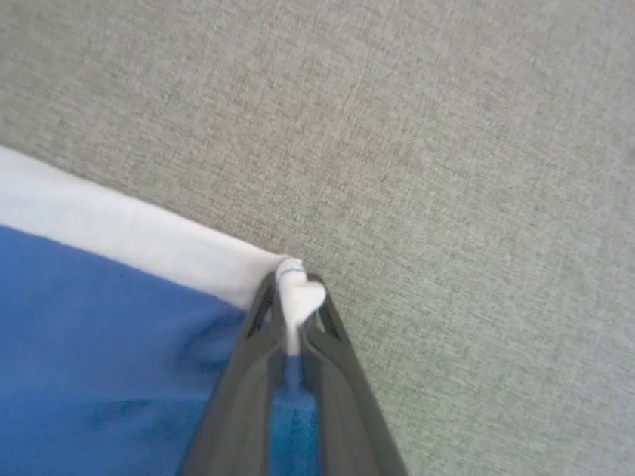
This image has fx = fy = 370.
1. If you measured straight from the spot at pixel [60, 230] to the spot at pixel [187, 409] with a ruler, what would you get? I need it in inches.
Roughly 2.2 inches in a straight line.
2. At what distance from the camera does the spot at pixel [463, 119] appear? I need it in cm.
Roughly 11.8 centimetres.
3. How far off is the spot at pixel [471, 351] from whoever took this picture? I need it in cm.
Somewhere near 11.4 centimetres.
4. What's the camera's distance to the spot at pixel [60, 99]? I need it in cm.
Depth: 9.0 centimetres.
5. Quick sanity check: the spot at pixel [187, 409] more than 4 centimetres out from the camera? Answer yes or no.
yes
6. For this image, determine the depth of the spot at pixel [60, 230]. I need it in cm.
8.7 centimetres, roughly.
